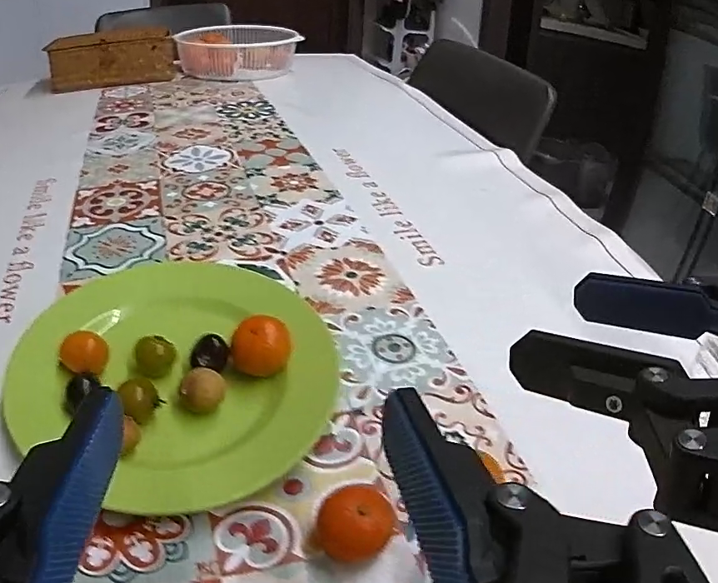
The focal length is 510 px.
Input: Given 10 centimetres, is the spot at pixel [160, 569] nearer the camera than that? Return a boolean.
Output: false
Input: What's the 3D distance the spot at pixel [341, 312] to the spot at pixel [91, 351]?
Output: 18.9 centimetres
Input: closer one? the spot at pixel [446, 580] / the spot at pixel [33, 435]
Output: the spot at pixel [446, 580]
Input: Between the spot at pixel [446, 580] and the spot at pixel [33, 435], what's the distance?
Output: 26.3 centimetres
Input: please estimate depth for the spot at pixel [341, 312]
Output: 39.9 centimetres
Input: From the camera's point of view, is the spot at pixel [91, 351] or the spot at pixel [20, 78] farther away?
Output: the spot at pixel [20, 78]
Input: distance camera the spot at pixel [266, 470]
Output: 25.8 centimetres
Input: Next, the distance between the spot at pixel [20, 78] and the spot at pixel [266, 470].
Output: 191.3 centimetres
